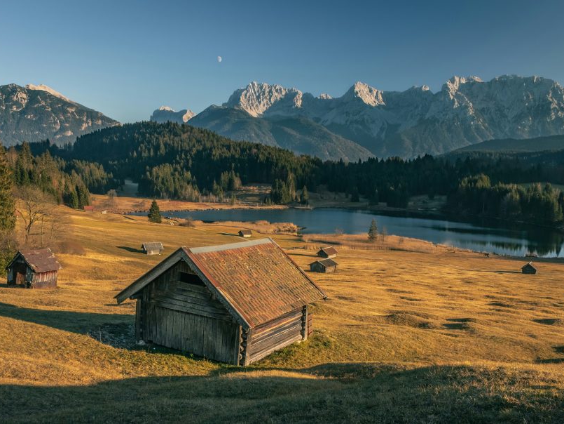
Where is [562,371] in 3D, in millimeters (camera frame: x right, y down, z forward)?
(14655, 8345, 20327)

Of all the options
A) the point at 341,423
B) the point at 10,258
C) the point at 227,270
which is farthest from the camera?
the point at 10,258

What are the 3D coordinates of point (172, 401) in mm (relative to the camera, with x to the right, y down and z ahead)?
(-4549, 7919, 17223)

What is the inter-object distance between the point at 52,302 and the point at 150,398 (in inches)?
953

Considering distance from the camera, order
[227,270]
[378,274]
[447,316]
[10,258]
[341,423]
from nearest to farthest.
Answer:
[341,423], [227,270], [447,316], [10,258], [378,274]

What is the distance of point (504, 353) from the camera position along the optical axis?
1232 inches

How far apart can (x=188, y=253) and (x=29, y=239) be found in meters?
52.1

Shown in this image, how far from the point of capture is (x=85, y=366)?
73.6 feet

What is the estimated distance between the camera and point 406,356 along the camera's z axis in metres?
29.5

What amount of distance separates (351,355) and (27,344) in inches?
798

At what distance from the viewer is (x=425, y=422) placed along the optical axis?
1272cm

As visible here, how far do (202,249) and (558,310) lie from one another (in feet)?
155

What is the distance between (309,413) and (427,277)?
210 feet

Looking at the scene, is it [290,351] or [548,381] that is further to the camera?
[290,351]

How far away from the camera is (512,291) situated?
6278 cm

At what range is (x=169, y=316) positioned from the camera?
27183 mm

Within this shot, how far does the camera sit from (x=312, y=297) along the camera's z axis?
29944mm

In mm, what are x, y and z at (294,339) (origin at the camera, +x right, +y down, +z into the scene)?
(955, 9289, 29473)

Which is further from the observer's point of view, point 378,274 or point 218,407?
point 378,274

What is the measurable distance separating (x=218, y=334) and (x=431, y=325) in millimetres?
23585

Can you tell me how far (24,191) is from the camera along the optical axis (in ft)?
219

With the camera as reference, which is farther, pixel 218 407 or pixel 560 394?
pixel 218 407

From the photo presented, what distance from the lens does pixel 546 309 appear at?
5027 cm
